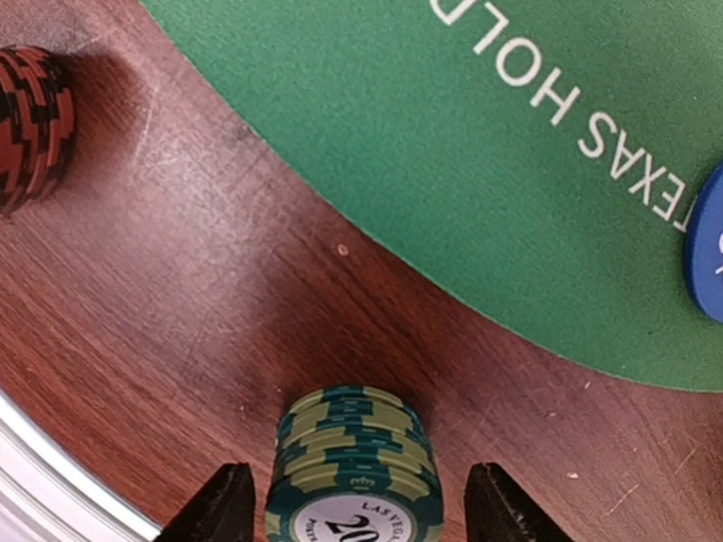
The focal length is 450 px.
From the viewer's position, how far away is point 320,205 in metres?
0.094

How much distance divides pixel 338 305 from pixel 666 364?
94 millimetres

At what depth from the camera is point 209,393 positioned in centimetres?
11.1

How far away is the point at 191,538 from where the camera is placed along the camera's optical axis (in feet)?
0.209

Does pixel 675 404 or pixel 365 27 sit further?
pixel 675 404

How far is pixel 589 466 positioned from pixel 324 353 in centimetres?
9.3

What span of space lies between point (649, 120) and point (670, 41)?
2.1 centimetres

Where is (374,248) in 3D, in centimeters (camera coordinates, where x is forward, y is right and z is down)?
(9.8, 0.3, -0.5)

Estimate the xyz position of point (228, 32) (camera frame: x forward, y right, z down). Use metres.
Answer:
(0.079, -0.027, -0.048)

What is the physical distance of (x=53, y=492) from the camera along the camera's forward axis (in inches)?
5.07

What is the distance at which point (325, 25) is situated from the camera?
0.079m

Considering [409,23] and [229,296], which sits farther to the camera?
[229,296]

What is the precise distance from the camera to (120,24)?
7.9cm

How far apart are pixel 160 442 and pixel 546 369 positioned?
11.0 cm

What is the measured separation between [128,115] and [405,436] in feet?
0.307

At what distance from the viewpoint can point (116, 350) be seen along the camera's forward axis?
0.107 meters

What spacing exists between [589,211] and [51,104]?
121 millimetres

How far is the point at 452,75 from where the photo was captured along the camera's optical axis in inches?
3.26

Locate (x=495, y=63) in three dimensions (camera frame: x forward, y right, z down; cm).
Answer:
(8.2, 2.7, -4.2)

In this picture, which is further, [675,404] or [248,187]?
[675,404]

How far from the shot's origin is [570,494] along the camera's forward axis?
12.7cm
